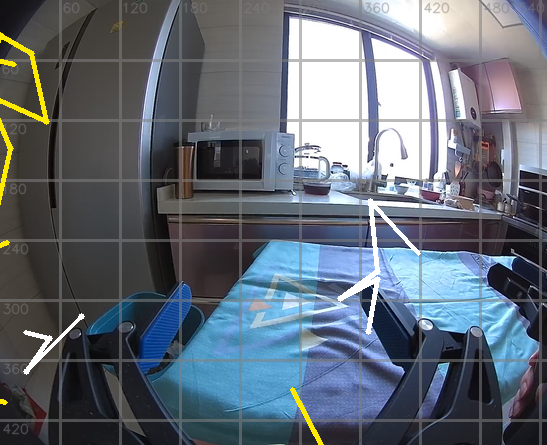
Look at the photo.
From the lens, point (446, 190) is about 132.0 centimeters away.
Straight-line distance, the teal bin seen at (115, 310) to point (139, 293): 7.1 centimeters.
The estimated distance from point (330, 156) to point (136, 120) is 119.2 centimeters.
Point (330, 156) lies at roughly 135.4 centimeters from the camera.
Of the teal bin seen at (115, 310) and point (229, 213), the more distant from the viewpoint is point (229, 213).
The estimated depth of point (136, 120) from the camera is 47.2 centimeters.
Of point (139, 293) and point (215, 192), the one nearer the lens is point (139, 293).
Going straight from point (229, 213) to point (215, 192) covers 20.9 centimeters.
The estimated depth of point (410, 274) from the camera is 38.0 centimeters.
